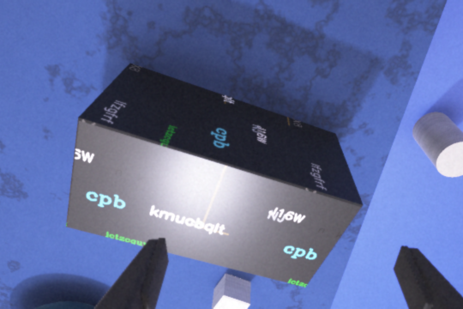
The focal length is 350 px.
the block near (231, 293) from gripper fingertips:
17.5 cm
fingertip plane to the cylinder:
8.0 cm
the box near (209, 178) distance from viewpoint:
15.3 cm
end effector lateral offset to the box near (209, 178):
3.0 cm to the left
